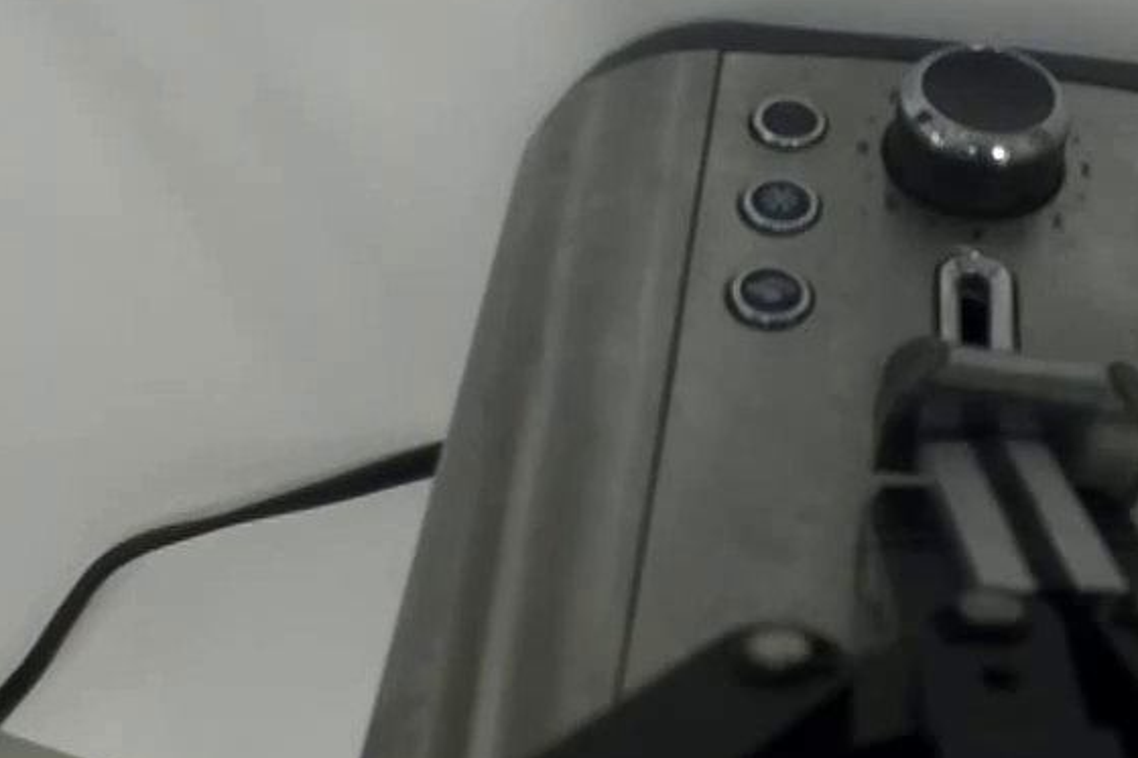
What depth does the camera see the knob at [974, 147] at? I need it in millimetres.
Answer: Looks like 203 mm.
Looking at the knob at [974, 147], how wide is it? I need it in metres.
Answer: I'd say 0.024 m.
